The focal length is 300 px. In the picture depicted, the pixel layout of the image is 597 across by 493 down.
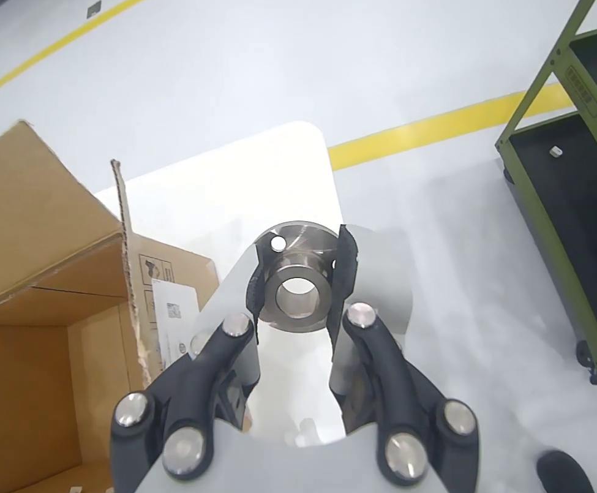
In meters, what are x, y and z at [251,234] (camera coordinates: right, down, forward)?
(-0.073, -0.016, 0.430)

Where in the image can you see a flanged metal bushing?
(294, 301)

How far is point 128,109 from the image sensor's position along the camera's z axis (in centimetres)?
151.1

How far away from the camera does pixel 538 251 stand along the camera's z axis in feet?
2.734

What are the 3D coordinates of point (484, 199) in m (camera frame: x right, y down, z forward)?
(0.583, -0.148, 0.910)

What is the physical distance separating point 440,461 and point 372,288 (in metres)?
0.052

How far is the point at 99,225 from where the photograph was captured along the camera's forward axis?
0.934 feet

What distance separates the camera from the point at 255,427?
0.368m

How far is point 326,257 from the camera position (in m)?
0.128

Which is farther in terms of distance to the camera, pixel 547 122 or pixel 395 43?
pixel 395 43

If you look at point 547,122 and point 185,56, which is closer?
point 547,122

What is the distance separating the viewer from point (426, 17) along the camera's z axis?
3.731 ft

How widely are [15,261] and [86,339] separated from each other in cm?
23.1

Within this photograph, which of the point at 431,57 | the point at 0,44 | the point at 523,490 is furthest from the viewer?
the point at 0,44

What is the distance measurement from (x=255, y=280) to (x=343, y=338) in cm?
4.0

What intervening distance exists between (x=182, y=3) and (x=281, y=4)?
25.26 inches

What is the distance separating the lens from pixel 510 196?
0.889 m

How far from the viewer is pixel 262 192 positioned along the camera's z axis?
1.444ft
